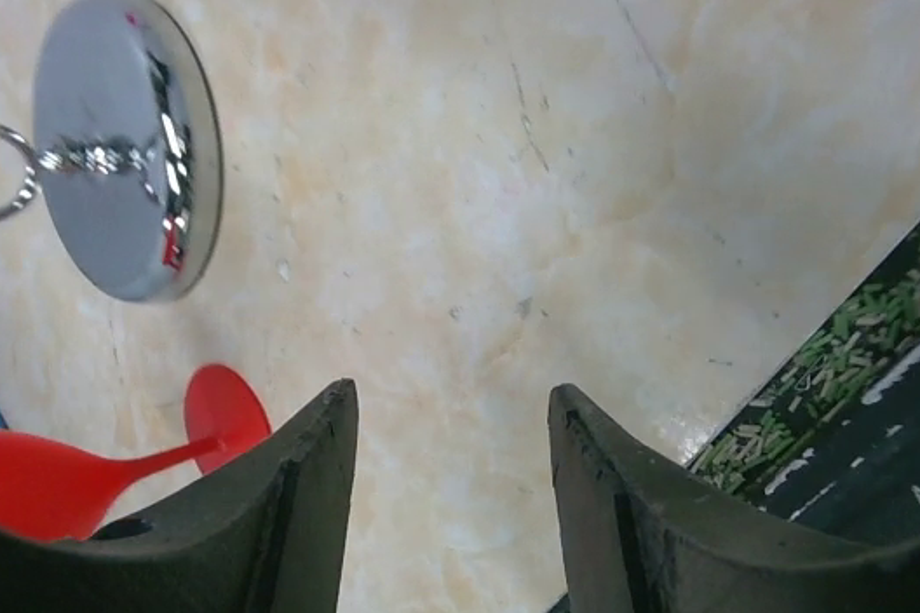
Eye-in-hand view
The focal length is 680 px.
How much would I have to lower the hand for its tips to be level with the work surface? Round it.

about 0.06 m

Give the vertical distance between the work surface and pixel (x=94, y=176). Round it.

about 0.02 m

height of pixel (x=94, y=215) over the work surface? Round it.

about 0.02 m

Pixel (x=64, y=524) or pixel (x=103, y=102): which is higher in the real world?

pixel (x=64, y=524)

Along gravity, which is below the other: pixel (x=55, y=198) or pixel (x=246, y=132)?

pixel (x=246, y=132)

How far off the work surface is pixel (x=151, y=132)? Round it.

about 0.02 m

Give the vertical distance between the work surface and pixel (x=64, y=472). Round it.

about 0.09 m

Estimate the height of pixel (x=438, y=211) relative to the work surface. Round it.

about 0.00 m

